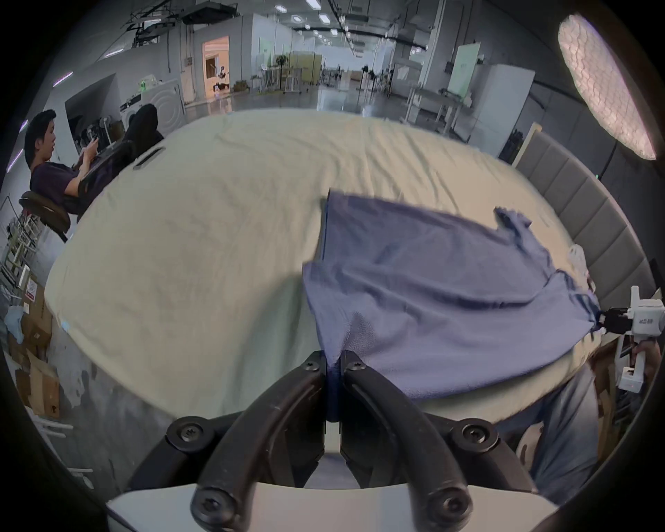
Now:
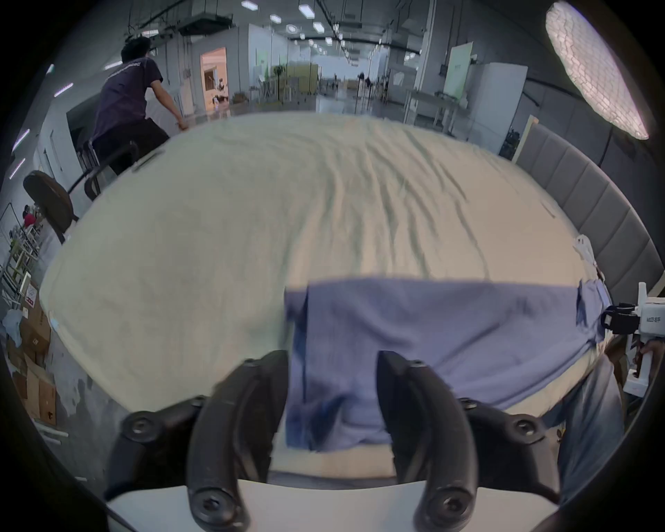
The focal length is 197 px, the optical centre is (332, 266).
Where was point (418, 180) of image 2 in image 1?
[413, 192]
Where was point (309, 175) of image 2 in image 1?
[310, 187]
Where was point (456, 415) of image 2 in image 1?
on the gripper
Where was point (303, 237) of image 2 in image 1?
[304, 253]
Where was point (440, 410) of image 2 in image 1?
on the gripper
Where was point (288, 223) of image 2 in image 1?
[290, 239]
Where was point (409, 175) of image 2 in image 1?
[405, 186]
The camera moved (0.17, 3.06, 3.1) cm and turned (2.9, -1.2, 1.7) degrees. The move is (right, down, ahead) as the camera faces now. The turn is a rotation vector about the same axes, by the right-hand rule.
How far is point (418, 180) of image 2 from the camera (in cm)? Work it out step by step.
Same point in image 1: (413, 192)
Lens distortion: too large to triangulate
Depth by eye ~ 34.7 cm
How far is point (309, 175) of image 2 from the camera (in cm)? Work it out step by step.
Same point in image 1: (310, 187)
Lens distortion: too large to triangulate
Depth by eye ~ 31.9 cm
